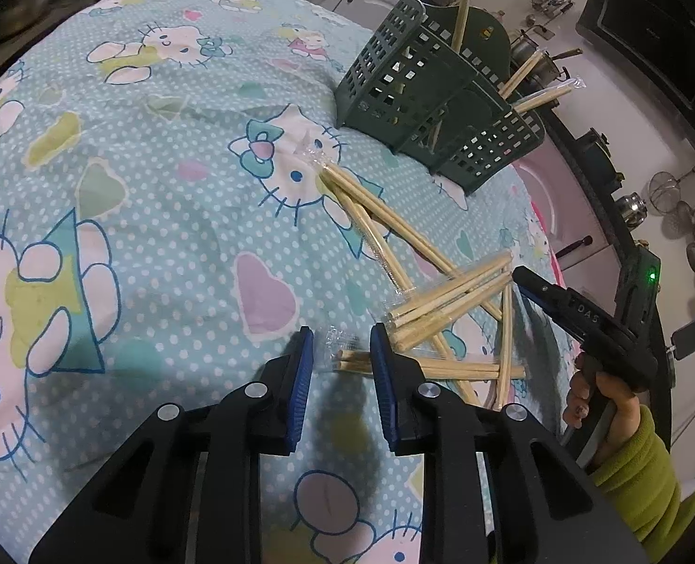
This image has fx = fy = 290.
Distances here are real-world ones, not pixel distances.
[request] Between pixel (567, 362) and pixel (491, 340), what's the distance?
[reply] About 22.6 cm.
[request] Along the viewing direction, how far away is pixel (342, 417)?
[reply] About 11.7 cm.
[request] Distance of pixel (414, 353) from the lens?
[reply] About 15.5 cm.
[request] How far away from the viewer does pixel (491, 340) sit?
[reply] About 21.0 cm.
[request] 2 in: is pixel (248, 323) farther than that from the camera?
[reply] Yes.
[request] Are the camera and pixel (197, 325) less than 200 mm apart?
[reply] Yes.
